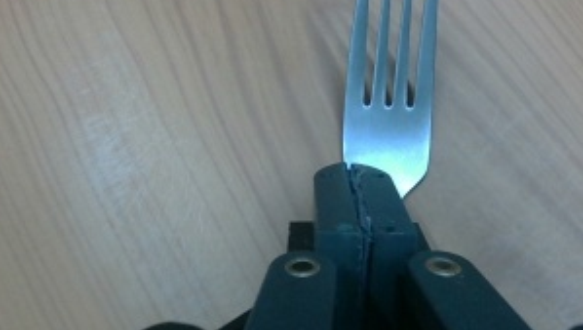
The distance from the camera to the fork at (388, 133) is 0.108 meters.
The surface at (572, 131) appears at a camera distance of 0.114 meters.
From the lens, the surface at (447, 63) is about 0.122 meters away.
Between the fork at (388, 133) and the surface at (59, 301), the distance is 0.098 meters.
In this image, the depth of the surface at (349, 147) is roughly 0.113 meters.
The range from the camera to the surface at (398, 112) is 0.119 meters.
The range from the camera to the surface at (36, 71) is 0.133 meters.
